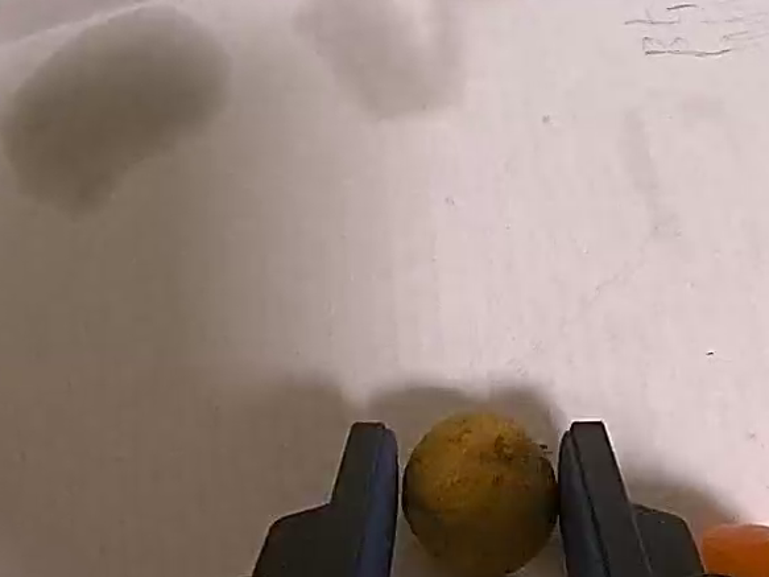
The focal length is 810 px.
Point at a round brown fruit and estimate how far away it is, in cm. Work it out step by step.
Pixel: (476, 497)
Opposite edges: (422, 436), (537, 551)
Span in the image = √((537 − 422)² + (551 − 436)²) = 163 px
True span ≈ 2.5 cm
Distance = focal length × true span / span in the image = 810 × 2.5 / 163 = 12.4 cm
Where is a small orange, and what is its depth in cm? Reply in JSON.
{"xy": [763, 556], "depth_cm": 10.1}
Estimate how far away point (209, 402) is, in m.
0.14
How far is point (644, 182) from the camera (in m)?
0.15
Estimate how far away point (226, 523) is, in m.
0.14
